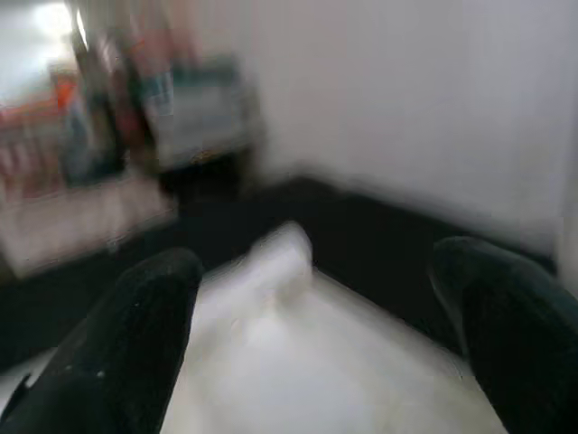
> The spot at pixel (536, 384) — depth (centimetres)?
6.4 cm
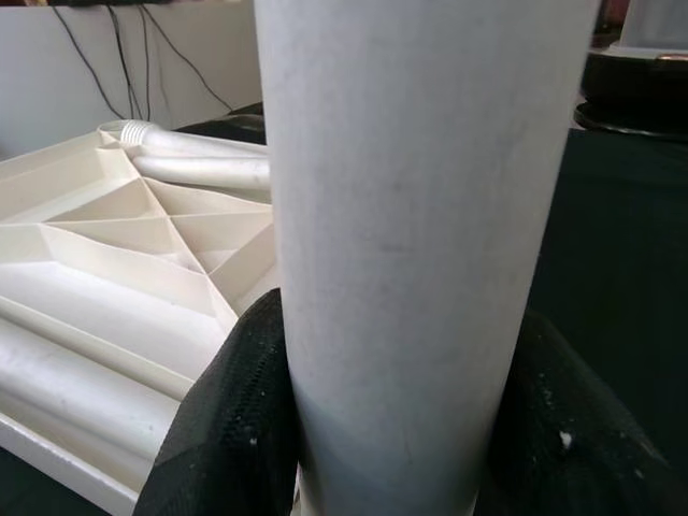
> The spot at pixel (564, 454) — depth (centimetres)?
5.7 cm
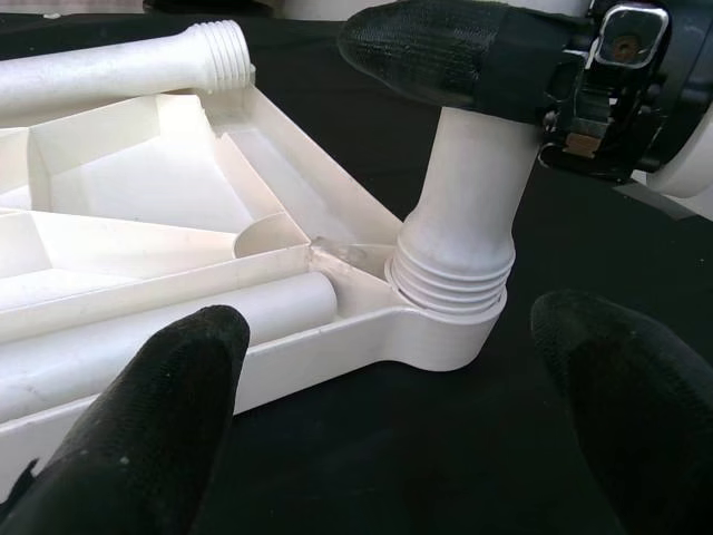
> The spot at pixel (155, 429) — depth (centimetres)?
6.2 cm
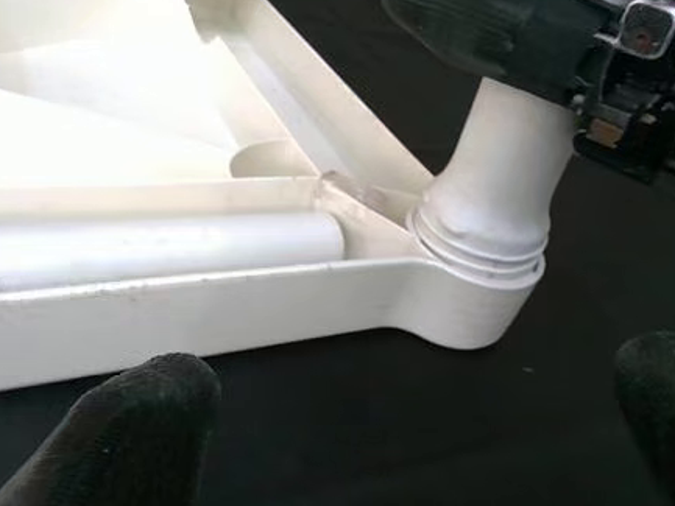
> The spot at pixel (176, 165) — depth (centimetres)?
24.2 cm
